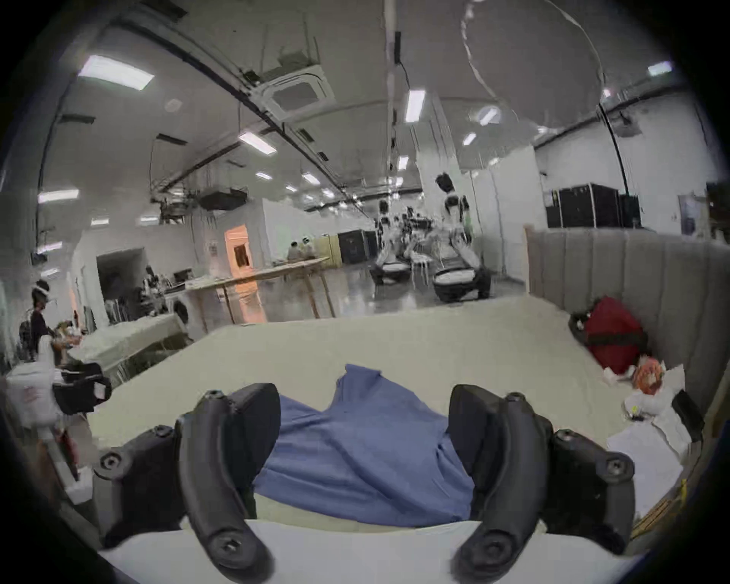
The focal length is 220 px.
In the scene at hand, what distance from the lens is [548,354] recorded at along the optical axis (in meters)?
0.47

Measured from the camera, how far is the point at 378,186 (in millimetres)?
8065

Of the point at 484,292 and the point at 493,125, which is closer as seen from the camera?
the point at 484,292

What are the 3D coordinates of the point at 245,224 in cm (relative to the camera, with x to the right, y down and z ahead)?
(-427.1, -242.7, 672.3)

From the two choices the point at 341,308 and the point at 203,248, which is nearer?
the point at 341,308

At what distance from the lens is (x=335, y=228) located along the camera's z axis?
837.3 centimetres

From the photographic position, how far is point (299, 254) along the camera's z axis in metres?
6.71

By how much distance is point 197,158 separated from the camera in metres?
4.67

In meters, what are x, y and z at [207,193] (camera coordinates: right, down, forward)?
(-4.860, -3.031, 5.011)

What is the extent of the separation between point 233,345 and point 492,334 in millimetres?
1209

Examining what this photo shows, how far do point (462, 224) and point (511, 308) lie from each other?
5.455 ft

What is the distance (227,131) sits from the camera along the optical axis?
4.04 meters

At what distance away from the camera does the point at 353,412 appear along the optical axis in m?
0.45

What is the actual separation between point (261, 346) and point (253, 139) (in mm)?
4420

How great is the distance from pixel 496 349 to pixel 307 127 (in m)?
7.89

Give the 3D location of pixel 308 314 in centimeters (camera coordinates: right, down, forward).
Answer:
(-85.2, 33.2, 313.6)

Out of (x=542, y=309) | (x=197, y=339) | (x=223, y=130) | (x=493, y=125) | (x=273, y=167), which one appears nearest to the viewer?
(x=542, y=309)

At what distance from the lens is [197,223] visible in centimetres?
608.1

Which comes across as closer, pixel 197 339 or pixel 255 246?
pixel 197 339

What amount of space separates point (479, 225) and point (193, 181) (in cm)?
873.8

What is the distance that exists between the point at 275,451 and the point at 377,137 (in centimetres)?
890.6

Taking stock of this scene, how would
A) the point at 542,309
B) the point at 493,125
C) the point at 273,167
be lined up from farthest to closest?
the point at 273,167 → the point at 493,125 → the point at 542,309

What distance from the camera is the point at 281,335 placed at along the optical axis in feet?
3.45
